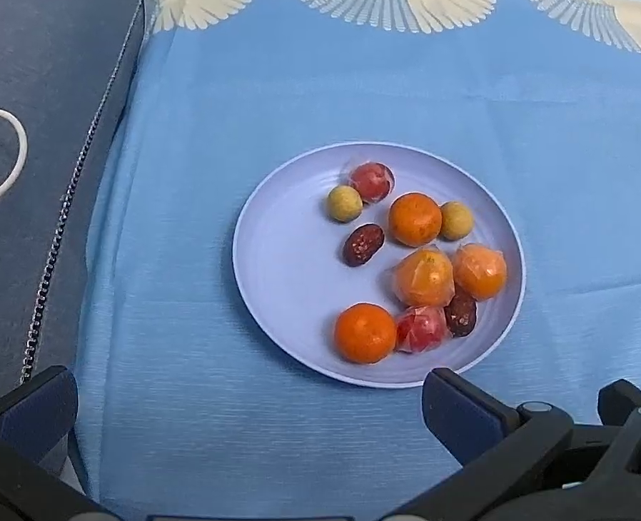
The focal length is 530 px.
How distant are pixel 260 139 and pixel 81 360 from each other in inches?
9.35

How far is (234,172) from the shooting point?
41.8cm

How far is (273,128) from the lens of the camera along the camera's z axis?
450mm

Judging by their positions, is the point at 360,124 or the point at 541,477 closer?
the point at 541,477

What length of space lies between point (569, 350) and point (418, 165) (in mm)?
178

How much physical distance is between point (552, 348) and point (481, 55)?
332mm

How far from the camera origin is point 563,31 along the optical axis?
1.818 feet

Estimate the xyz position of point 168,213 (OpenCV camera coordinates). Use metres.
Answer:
(-0.114, -0.035, 0.389)

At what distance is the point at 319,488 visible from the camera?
0.933 ft

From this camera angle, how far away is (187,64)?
0.497 metres

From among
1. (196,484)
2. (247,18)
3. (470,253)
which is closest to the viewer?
(196,484)

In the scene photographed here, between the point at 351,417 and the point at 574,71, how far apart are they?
0.447 m

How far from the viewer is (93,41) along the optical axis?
0.393m

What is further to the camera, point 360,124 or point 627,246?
point 360,124

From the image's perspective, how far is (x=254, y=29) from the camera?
537mm

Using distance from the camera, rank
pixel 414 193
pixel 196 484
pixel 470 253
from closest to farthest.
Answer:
pixel 196 484
pixel 470 253
pixel 414 193

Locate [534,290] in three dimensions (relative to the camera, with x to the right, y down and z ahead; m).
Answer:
(0.155, 0.022, 0.362)

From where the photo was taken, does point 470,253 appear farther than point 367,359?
Yes

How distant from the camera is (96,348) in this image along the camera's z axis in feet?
1.018

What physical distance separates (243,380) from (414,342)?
0.106 m

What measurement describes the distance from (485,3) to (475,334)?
443mm

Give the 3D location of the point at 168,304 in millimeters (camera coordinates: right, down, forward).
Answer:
(-101, 30, 345)

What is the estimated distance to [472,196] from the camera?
15.16 inches
